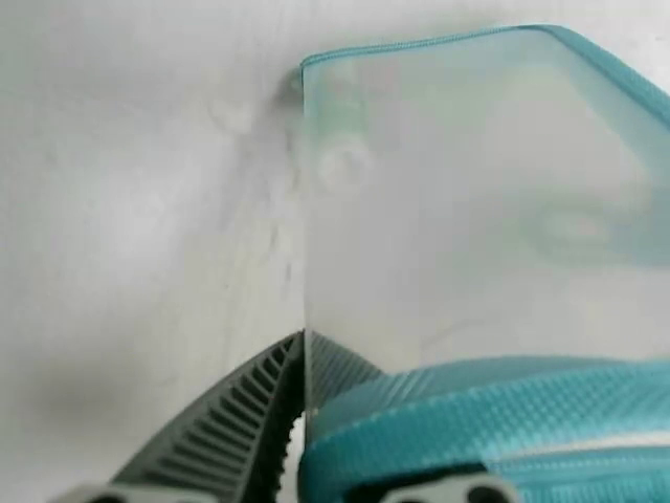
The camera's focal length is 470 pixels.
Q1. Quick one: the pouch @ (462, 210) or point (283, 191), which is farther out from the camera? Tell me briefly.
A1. Point (283, 191), I'd say.

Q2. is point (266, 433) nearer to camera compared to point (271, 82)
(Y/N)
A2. Y.

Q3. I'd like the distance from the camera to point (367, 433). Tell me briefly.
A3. Estimated at 73 millimeters.

